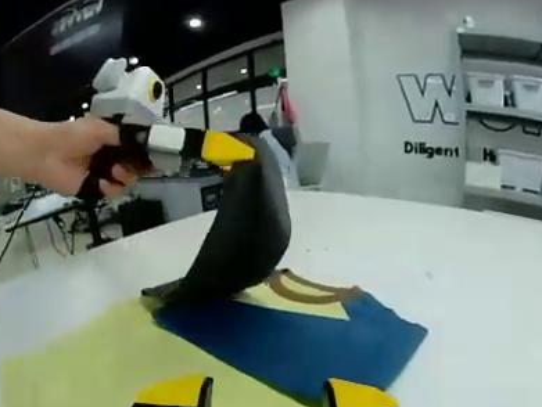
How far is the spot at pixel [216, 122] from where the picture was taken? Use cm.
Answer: 455.2 centimeters
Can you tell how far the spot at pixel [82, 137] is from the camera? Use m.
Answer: 0.237 meters
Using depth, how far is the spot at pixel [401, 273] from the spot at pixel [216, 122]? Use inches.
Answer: 176.7 inches
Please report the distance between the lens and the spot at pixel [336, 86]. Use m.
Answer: 2.519 meters
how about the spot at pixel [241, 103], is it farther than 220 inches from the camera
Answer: nope
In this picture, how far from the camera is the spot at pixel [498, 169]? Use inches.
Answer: 60.0 inches
